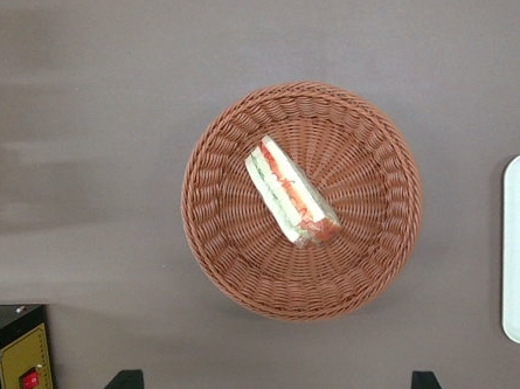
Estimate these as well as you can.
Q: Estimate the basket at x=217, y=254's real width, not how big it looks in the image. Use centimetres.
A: Width-wise, the basket at x=217, y=254 comes in at 29.1 cm.
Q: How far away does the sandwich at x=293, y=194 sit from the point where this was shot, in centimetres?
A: The sandwich at x=293, y=194 has a depth from the camera of 50.1 cm.
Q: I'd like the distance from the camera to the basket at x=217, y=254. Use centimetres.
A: The distance from the camera to the basket at x=217, y=254 is 58.5 cm.
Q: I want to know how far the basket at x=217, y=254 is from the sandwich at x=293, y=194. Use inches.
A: The real-world distance between the basket at x=217, y=254 and the sandwich at x=293, y=194 is approximately 5.9 in.
